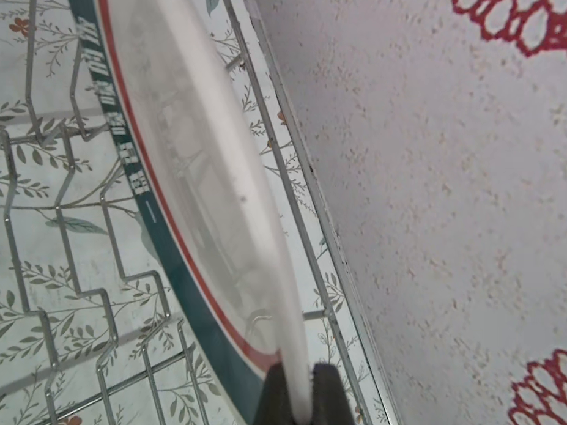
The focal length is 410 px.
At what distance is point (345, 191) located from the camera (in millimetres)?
446

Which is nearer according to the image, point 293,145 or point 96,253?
point 96,253

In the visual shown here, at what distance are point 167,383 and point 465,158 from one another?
275 mm

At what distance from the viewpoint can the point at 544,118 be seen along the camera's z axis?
0.276 metres

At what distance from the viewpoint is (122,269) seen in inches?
11.64

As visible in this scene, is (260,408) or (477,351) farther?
(477,351)

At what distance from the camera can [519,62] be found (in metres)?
0.277

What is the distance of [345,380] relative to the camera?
1.240 ft

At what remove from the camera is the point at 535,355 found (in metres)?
0.330

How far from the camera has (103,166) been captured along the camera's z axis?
0.998ft

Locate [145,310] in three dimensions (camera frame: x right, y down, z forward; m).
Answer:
(-0.095, 0.061, 0.301)

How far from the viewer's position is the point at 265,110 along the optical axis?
39.1cm

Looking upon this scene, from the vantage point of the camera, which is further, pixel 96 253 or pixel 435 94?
pixel 435 94

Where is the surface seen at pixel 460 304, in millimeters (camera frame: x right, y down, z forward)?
(159, 75, 371)

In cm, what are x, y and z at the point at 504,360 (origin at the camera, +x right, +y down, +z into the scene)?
(18.6, 11.4, 35.3)

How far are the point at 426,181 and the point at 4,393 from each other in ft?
1.081

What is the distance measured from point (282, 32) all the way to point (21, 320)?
0.358 metres

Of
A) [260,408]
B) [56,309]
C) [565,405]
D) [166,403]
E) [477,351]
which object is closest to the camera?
[260,408]

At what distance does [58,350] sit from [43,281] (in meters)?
0.040

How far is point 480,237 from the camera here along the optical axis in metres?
0.339

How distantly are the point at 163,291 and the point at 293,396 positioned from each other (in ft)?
0.791

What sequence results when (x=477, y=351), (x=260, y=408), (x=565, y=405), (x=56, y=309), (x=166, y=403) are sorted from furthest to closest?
(x=477, y=351), (x=565, y=405), (x=166, y=403), (x=56, y=309), (x=260, y=408)

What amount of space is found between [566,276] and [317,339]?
200 mm
